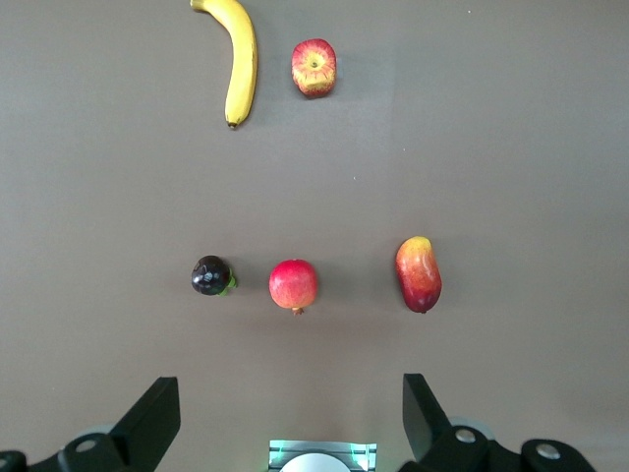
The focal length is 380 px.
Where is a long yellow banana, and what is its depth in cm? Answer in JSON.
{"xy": [248, 51], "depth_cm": 54.4}
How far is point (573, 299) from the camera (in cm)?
63.6
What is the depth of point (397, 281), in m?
0.635
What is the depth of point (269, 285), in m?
0.592
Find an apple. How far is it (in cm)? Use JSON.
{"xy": [313, 54], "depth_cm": 52.2}
